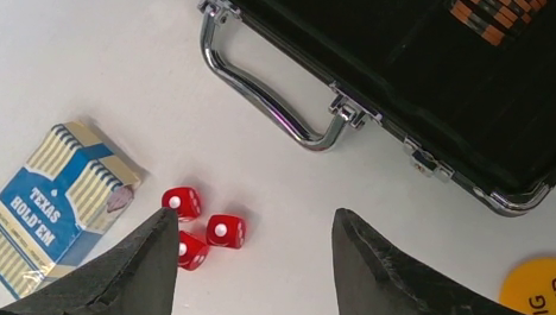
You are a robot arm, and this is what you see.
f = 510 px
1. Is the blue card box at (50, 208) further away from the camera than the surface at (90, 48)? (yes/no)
No
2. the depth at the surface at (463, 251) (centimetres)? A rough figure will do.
27 cm
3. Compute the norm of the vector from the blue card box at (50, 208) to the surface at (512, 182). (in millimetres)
255 mm
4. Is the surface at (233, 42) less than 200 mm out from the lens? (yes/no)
No
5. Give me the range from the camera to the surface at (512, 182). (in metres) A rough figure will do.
0.24 m
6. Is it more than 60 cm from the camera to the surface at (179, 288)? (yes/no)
No
